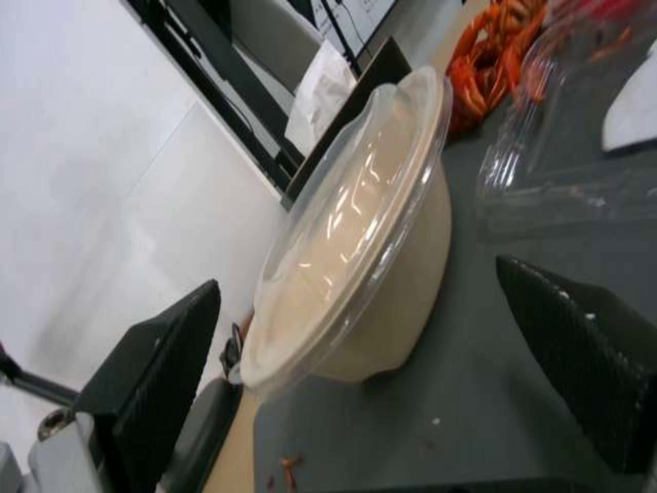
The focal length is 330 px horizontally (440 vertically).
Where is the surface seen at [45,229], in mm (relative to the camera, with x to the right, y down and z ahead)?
(-391, -22, 456)

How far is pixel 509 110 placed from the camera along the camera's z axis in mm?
231

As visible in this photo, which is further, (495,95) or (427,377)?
(495,95)

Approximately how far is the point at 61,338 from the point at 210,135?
30.6 centimetres

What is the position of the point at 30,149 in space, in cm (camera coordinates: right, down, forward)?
(-40.0, -10.2, 44.3)

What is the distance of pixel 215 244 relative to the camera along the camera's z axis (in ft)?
1.575

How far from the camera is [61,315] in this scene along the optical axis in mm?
469

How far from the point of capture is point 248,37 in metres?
1.182

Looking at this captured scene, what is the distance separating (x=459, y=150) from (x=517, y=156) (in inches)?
3.36

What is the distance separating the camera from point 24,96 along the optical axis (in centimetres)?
43.7

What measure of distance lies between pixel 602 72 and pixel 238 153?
40.5 centimetres

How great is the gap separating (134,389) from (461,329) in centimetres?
15.2

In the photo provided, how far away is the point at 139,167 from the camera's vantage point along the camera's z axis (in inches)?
18.84

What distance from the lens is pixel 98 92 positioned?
45.8 centimetres

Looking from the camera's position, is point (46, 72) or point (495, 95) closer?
point (495, 95)

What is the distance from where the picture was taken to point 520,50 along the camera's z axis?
24.7 cm

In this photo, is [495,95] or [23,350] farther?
[23,350]
